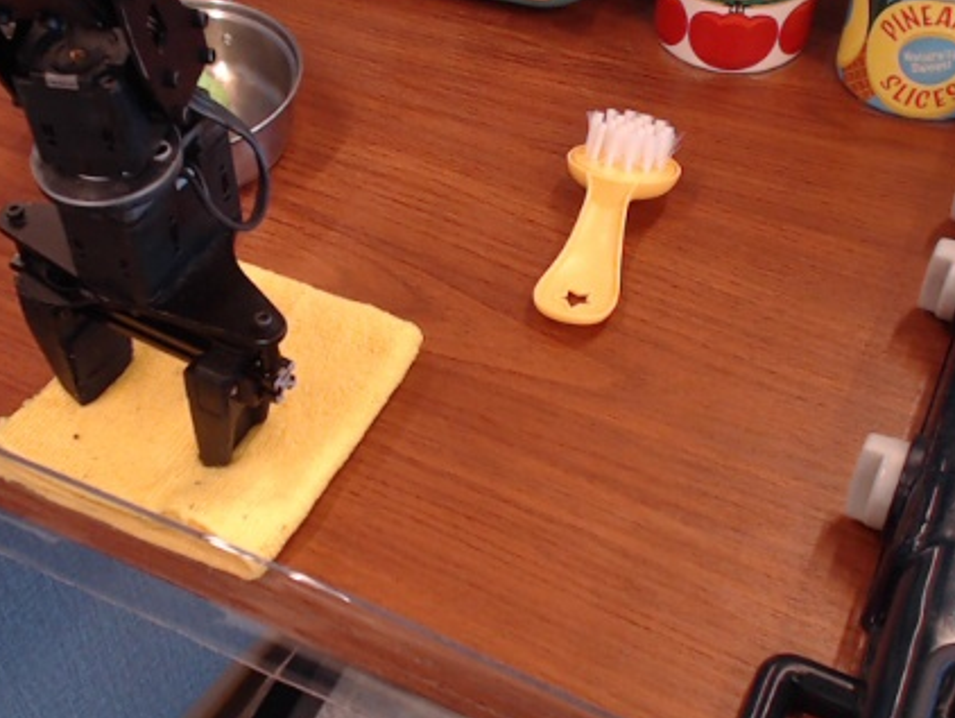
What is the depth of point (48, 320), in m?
0.424
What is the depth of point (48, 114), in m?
0.353
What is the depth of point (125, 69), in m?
0.347
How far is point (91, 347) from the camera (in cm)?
44.4
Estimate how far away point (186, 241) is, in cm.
39.8
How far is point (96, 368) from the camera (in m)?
0.450
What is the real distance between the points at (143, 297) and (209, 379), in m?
0.030
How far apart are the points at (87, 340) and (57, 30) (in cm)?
12.1
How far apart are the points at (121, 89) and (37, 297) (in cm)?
10.0
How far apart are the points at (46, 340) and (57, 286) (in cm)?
2.1
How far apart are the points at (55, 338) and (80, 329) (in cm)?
0.9
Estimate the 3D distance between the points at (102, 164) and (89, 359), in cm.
10.2
